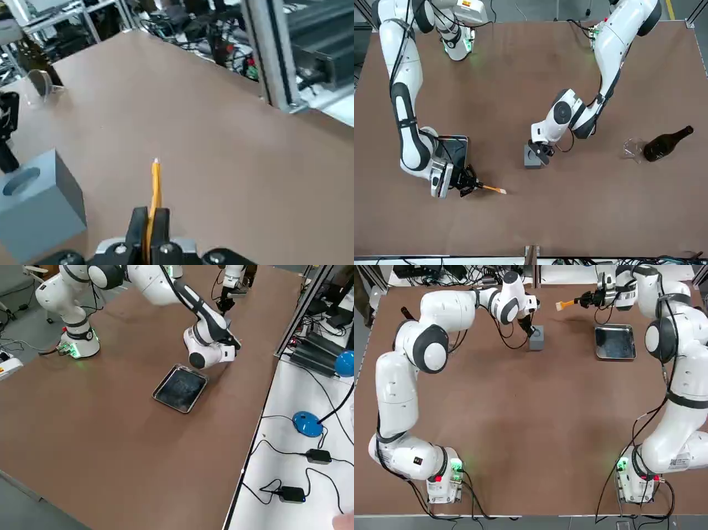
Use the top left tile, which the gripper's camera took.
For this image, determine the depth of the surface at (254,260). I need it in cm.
About 28.1 cm

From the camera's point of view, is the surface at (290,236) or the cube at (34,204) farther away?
The cube at (34,204)

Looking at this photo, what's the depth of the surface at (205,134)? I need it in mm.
About 478 mm

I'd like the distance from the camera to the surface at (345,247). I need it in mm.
About 264 mm

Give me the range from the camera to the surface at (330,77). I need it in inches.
About 18.3 in

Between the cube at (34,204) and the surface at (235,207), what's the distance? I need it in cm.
About 22.5 cm

